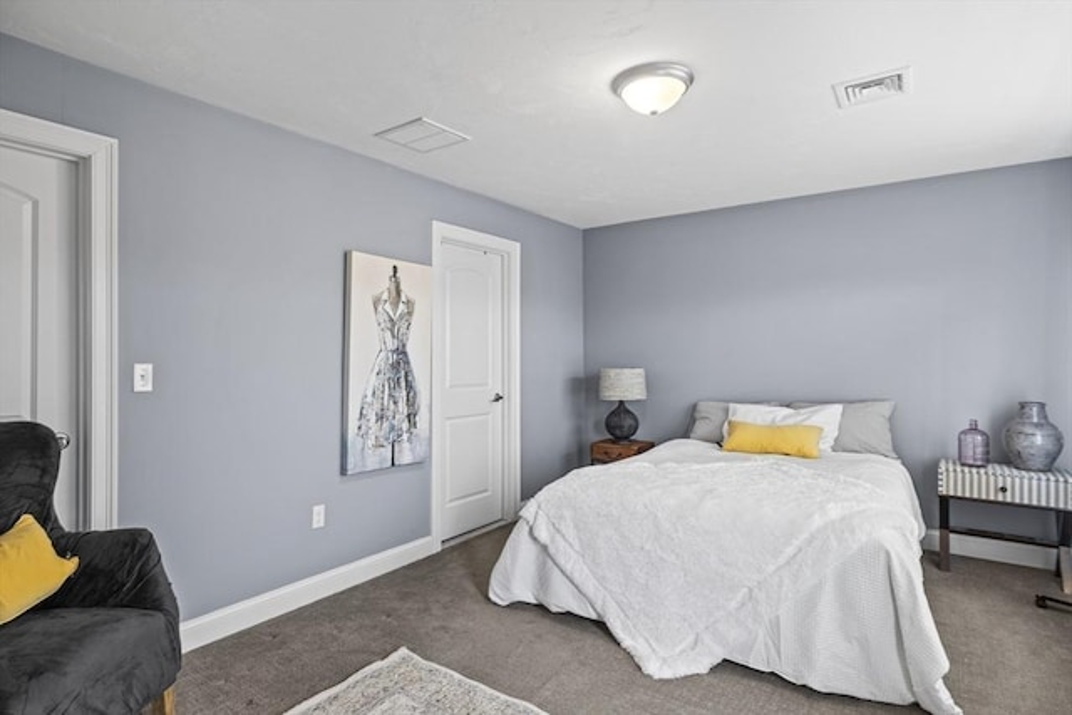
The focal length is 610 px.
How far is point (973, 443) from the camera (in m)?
3.525
